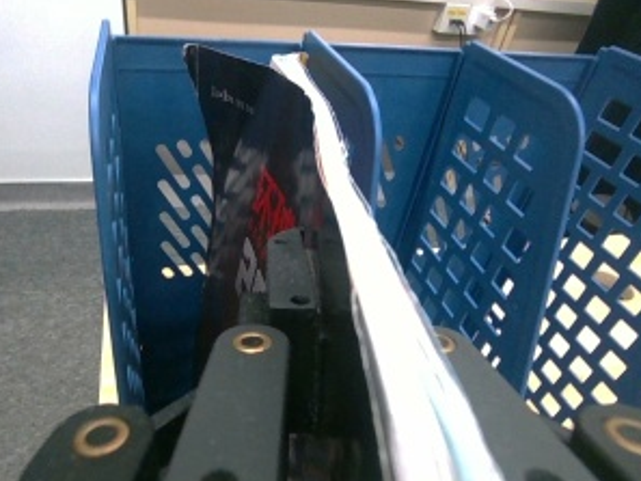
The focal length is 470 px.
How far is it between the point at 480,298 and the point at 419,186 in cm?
7.1

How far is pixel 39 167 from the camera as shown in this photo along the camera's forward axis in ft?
4.566

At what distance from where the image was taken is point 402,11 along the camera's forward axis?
4.775 ft

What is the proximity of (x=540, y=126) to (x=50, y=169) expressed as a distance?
154.8cm

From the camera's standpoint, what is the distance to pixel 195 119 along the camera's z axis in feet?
0.690

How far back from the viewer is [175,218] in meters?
0.240

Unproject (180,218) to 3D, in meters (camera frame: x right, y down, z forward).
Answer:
(-0.074, -0.011, 0.240)

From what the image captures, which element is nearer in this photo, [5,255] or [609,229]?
[609,229]

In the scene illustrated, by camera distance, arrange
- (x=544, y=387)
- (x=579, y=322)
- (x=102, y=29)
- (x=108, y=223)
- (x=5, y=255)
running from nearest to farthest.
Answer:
(x=108, y=223), (x=102, y=29), (x=579, y=322), (x=544, y=387), (x=5, y=255)

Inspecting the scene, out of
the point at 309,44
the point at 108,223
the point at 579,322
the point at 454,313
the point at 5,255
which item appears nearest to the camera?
the point at 108,223

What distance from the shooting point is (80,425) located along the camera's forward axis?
0.057 meters

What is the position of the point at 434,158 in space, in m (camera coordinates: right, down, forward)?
(0.061, -0.044, 0.261)

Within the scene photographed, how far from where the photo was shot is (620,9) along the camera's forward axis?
4.402 ft

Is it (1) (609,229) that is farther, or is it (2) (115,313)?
(1) (609,229)

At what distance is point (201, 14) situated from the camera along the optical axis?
1.275m

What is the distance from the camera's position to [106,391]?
0.343 metres

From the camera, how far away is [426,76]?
237mm

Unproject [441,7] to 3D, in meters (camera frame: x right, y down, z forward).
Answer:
(0.365, -0.716, 1.481)

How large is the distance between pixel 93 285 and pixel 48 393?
0.339m

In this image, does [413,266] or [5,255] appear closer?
[413,266]

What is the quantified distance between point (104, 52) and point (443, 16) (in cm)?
155.1

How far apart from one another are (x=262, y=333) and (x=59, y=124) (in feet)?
4.994

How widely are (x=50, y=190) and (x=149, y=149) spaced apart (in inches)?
57.36
